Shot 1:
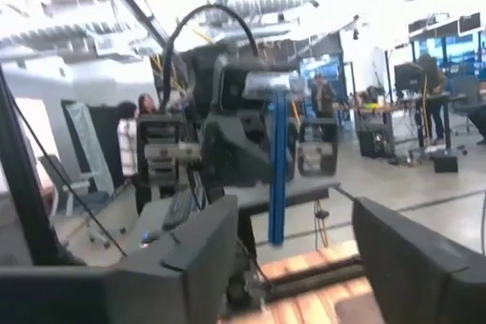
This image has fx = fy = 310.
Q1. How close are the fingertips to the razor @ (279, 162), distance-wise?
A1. 89 mm.

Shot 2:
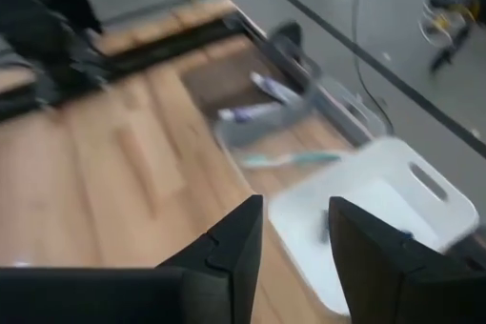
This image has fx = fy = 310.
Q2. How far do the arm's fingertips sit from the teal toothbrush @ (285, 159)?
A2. 363 mm.

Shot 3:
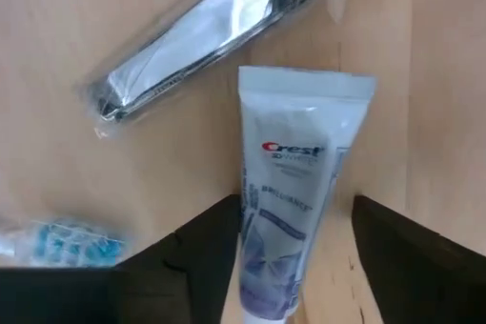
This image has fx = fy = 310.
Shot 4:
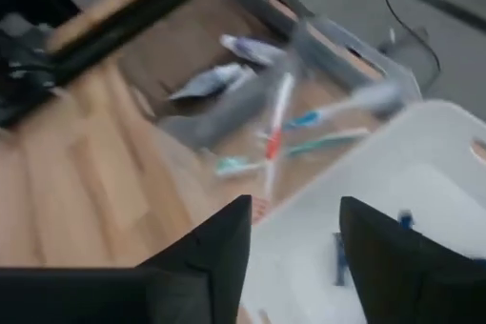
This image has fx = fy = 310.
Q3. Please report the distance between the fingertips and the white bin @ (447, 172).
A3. 207 mm.

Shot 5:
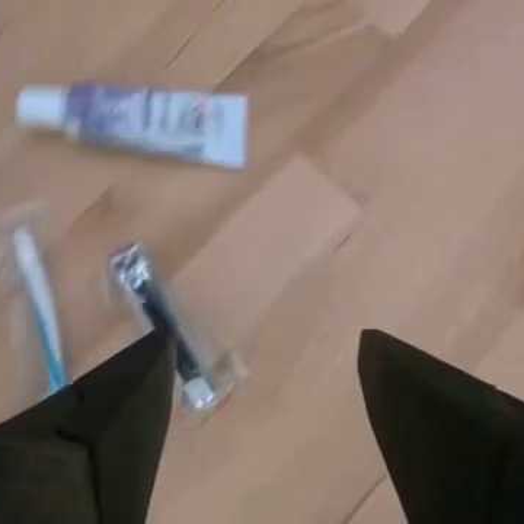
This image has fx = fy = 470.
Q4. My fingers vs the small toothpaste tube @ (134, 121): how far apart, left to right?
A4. 55 mm to the left.

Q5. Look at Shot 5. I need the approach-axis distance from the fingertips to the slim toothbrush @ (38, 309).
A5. 94 mm.

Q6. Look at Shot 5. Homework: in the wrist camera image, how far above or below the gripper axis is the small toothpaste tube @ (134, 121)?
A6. 42 mm up.

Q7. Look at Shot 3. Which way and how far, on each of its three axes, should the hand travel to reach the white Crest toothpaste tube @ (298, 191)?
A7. 4 mm to the left, 18 mm up, 22 mm back.

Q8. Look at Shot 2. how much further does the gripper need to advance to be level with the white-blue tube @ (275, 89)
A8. 447 mm.

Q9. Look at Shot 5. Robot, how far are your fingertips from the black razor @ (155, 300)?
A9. 116 mm.

